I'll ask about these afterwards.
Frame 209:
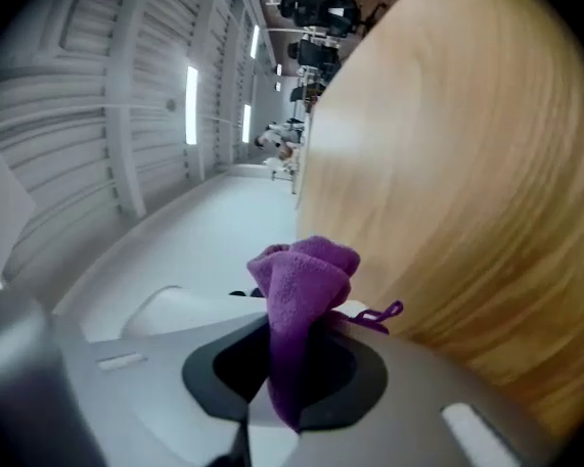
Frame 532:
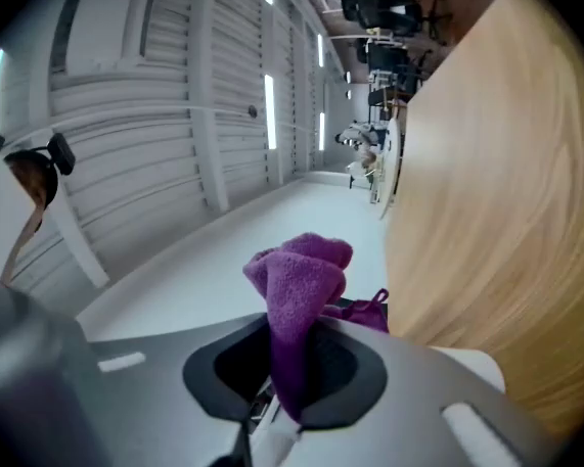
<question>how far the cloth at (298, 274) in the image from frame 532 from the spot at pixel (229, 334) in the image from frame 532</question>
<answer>approx. 4.7 cm</answer>
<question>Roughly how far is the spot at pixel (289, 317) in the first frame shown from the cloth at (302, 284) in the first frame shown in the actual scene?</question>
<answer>approx. 2.0 cm</answer>
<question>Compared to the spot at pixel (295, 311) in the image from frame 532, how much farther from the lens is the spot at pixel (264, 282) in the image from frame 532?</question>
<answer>approx. 2.1 cm</answer>
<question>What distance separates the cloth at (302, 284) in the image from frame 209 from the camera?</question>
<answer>approx. 8.4 cm</answer>
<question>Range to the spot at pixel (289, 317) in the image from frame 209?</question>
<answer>approx. 8.0 cm</answer>
